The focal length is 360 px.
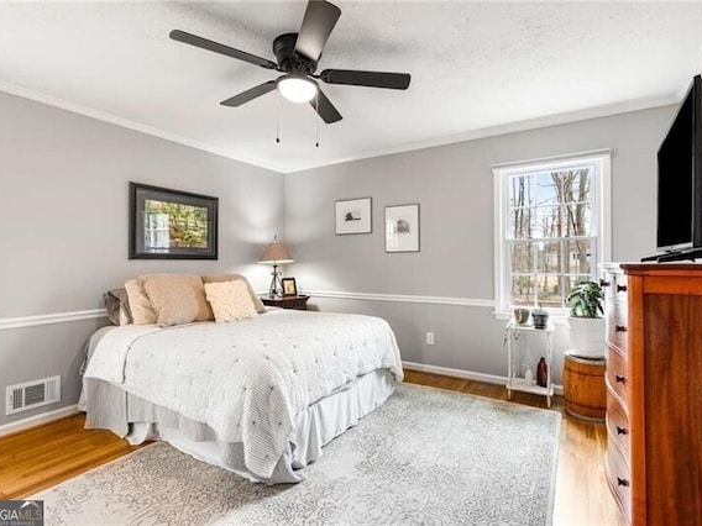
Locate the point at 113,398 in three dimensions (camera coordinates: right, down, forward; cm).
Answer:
(-168, 96, 258)

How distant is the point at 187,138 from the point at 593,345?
13.8 feet

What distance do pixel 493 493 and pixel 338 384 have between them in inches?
42.4

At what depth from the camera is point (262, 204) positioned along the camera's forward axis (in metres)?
4.68

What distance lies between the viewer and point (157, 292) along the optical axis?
9.75ft

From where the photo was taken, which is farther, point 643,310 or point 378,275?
point 378,275

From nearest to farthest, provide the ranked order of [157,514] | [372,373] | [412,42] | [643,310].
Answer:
[643,310] → [157,514] → [412,42] → [372,373]

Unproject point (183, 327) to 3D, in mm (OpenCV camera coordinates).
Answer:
(-1295, 503, 2809)

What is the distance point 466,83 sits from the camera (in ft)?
8.40

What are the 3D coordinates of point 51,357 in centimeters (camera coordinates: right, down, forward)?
(-232, 73, 284)

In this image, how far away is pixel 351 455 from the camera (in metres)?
2.23

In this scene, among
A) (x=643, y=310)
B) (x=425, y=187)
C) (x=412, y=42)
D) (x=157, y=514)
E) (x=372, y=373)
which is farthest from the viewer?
(x=425, y=187)

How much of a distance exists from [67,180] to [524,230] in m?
4.01

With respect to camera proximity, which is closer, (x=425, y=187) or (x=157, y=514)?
(x=157, y=514)

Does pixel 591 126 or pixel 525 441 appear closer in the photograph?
pixel 525 441

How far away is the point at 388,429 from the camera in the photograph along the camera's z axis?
2.57 meters

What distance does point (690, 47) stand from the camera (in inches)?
82.3

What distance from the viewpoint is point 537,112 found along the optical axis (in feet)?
10.1

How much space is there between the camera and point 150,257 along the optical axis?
3470mm

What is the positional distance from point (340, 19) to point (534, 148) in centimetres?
226

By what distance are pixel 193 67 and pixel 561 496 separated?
335 centimetres

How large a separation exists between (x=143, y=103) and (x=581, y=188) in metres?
3.81

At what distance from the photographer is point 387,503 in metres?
1.78
